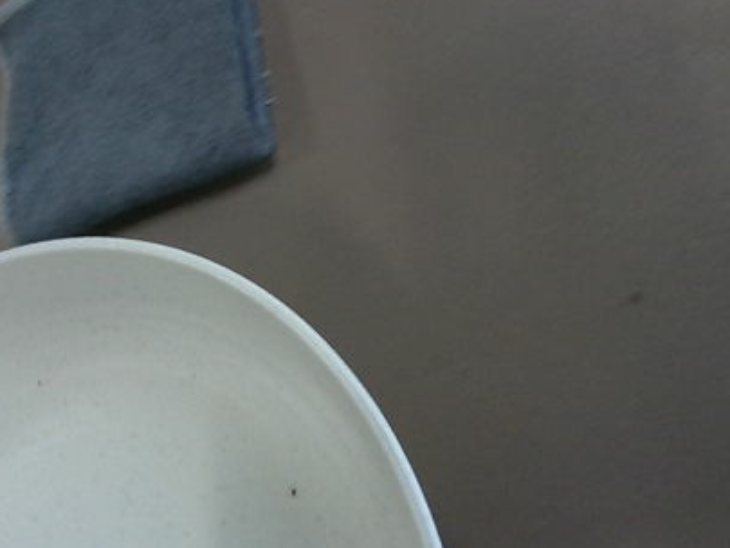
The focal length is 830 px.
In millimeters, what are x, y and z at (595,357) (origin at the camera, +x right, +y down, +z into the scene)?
(65, 24, 233)

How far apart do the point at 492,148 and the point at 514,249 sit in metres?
0.034

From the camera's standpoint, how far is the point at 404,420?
257mm

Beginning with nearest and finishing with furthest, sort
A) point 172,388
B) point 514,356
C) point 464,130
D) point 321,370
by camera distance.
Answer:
point 321,370 < point 172,388 < point 514,356 < point 464,130

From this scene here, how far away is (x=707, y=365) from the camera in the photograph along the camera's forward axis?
0.219 m

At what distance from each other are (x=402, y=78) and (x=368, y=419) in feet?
0.453

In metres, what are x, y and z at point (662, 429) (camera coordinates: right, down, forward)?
(0.079, 0.041, 0.221)

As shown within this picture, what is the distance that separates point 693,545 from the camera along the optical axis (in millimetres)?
212

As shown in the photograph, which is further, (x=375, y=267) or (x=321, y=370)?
(x=375, y=267)

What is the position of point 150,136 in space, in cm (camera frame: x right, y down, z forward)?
(-8.2, -5.3, 31.9)

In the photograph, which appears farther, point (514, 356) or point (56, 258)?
point (514, 356)

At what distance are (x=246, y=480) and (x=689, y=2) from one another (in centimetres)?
18.4

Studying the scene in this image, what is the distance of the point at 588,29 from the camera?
0.834ft

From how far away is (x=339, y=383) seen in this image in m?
0.191

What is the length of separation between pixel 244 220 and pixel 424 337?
3.29 inches

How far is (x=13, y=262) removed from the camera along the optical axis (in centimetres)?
21.4

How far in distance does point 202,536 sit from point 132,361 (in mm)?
49

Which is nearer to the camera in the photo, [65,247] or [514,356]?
[65,247]

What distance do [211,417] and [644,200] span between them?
0.439 ft

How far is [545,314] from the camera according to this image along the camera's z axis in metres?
0.243

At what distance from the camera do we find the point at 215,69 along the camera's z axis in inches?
12.18

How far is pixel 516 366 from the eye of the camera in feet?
0.799

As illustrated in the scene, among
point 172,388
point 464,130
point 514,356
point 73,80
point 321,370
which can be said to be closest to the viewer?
point 321,370
